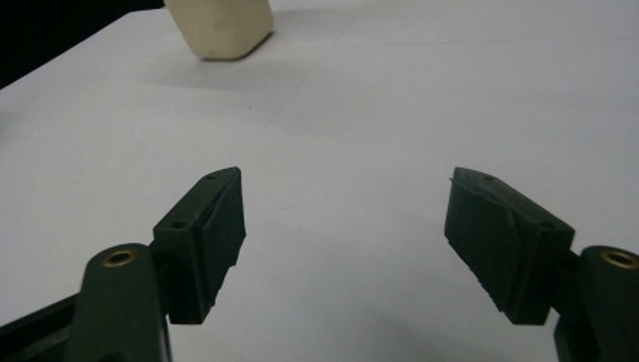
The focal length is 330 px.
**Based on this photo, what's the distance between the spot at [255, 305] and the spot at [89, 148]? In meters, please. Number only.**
0.243

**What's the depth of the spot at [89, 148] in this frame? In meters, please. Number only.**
0.293

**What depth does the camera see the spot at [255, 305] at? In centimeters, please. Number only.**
15.1

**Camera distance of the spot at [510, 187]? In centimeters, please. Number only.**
8.4

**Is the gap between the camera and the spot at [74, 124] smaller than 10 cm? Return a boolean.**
false

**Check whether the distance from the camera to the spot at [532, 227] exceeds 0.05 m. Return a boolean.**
true

